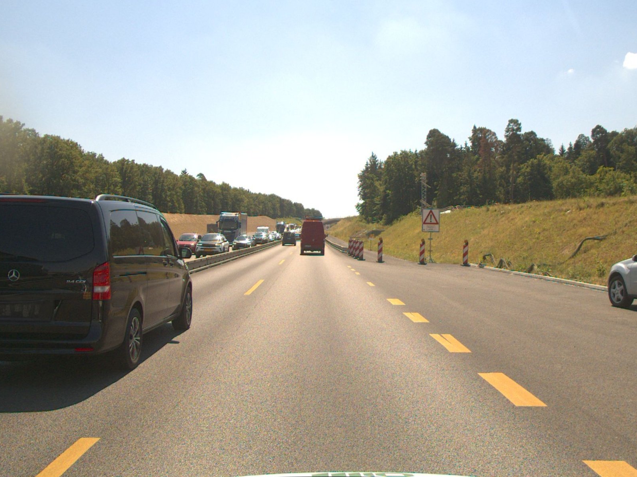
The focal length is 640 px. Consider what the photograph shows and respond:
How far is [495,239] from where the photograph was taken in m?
41.8

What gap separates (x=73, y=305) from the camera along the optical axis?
573 cm

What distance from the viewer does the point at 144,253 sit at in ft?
26.3

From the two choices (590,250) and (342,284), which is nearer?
(342,284)

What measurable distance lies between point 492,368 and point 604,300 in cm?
1066

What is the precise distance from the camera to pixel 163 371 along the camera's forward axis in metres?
7.31

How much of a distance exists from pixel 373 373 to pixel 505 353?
2.40 metres

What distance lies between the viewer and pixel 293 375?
7153 mm

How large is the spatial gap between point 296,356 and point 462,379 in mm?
2333

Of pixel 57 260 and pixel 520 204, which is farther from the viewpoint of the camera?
pixel 520 204

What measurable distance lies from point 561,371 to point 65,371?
212 inches

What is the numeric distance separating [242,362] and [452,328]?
453cm

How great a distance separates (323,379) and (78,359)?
253cm

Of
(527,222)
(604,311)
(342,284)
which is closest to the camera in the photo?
(604,311)

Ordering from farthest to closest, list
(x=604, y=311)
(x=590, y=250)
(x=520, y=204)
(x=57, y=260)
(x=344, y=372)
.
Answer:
1. (x=520, y=204)
2. (x=590, y=250)
3. (x=604, y=311)
4. (x=344, y=372)
5. (x=57, y=260)

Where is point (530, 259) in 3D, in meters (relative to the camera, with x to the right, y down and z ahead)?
(10.47, 0.99, 31.66)

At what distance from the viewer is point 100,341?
19.9 feet

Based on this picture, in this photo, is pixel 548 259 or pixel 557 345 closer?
pixel 557 345

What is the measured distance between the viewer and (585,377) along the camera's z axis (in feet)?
23.4

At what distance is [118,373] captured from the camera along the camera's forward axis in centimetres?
656

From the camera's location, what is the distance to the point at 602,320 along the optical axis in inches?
486

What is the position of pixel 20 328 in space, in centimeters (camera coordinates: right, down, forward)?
(-256, 74, 557)

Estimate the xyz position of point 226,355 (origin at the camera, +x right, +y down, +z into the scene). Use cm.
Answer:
(-119, 144, 834)
